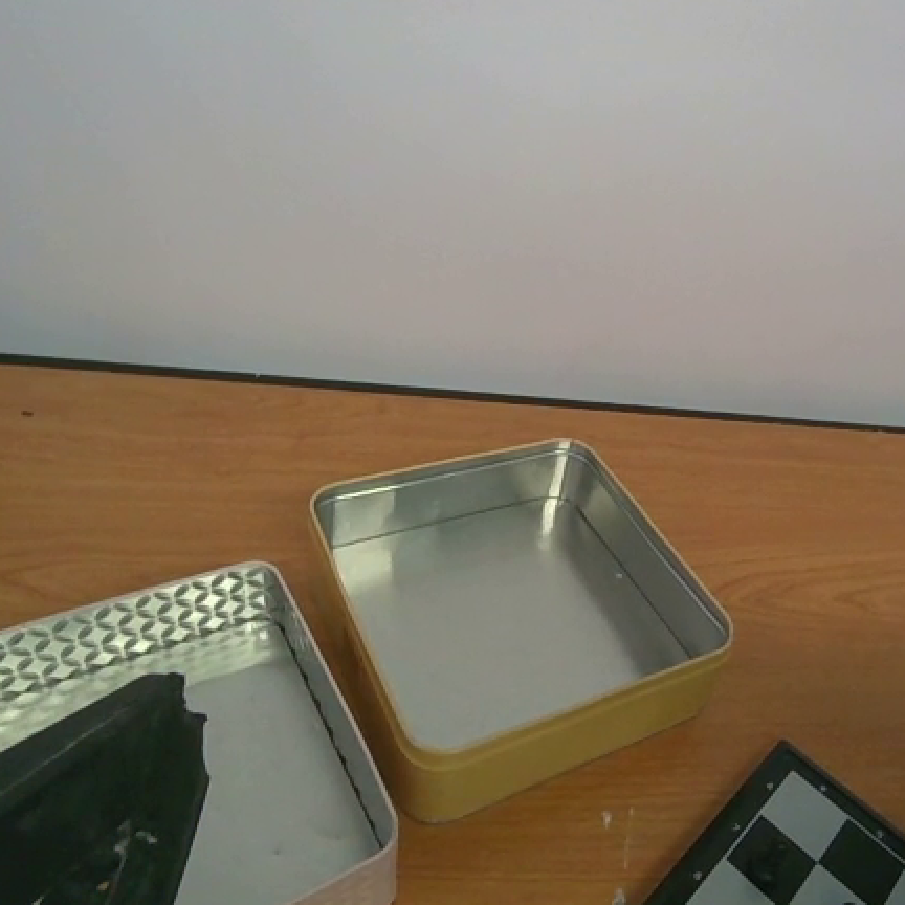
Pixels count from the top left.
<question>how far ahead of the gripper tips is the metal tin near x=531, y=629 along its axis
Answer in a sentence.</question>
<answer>The approach depth from the fingertips to the metal tin near x=531, y=629 is about 31.2 centimeters.</answer>
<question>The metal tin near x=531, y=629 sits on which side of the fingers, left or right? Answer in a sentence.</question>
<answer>The metal tin near x=531, y=629 is positioned to the gripper's left.</answer>
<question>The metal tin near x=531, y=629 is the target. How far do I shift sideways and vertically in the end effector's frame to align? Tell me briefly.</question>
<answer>It's 3.0 centimeters left and 23.1 centimeters down.</answer>
